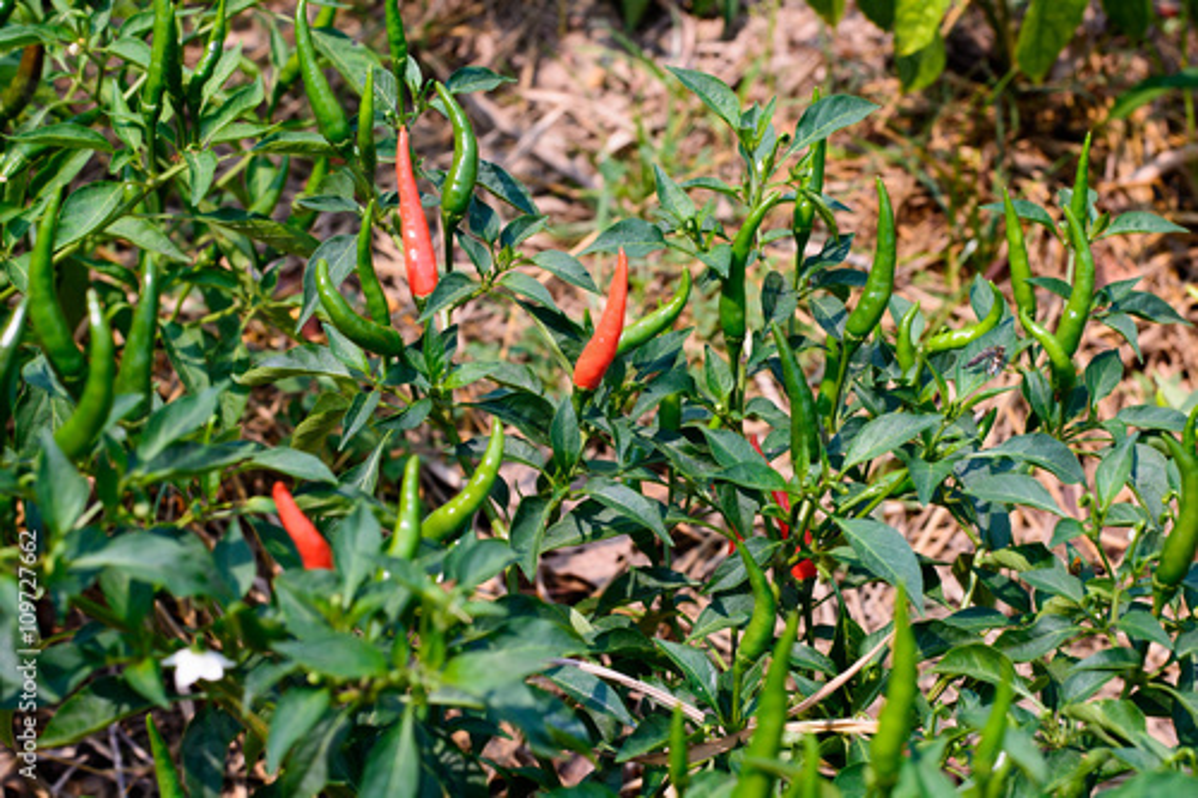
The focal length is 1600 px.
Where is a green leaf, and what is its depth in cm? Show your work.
Position in the image: (92, 712)
Edge pixels: (39, 739), (135, 691)
Span in pixels = √((135 − 39)² + (739 − 691)²) = 107 px
Real span ≈ 3.2 cm
Distance = focal length × real span / span in pixels = 1600 × 3.2 / 107 = 47.9 cm
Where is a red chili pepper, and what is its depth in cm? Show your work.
Position in the image: (413, 226)
Edge pixels: (401, 125), (425, 295)
Span in pixels = √((425 − 401)² + (295 − 125)²) = 172 px
Real span ≈ 6.1 cm
Distance = focal length × real span / span in pixels = 1600 × 6.1 / 172 = 56.7 cm
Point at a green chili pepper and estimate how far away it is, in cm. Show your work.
Position in the image: (897, 703)
Edge pixels: (885, 794), (904, 590)
Span in pixels = √((904 − 885)² + (794 − 590)²) = 205 px
Real span ≈ 5.7 cm
Distance = focal length × real span / span in pixels = 1600 × 5.7 / 205 = 44.5 cm
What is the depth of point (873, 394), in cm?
58.3
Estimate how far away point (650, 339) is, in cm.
56.6
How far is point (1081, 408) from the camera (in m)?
0.59
